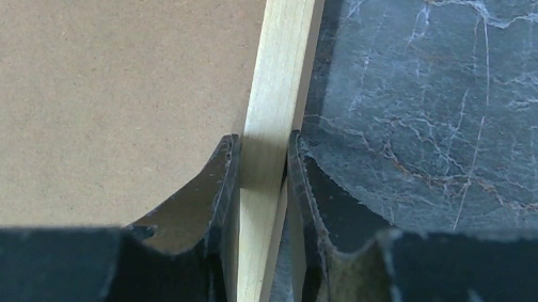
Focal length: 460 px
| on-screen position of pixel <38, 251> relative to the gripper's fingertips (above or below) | below |
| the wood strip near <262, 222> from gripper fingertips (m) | 0.025 |
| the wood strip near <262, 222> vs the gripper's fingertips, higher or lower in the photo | lower |
